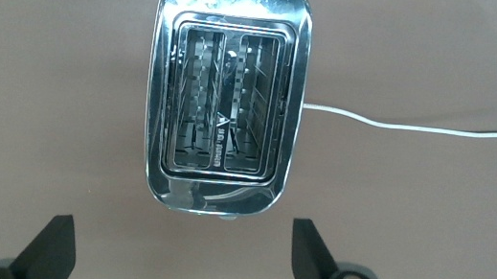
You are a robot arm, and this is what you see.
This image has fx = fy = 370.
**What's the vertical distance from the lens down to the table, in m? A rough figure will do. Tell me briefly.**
It's 0.54 metres up.

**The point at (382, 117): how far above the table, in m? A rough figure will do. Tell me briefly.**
Its height is 0.00 metres.

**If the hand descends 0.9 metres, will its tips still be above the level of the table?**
no

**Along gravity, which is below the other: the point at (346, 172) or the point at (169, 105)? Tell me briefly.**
It's the point at (346, 172).

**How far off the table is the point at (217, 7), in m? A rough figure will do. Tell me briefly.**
Its height is 0.18 metres.

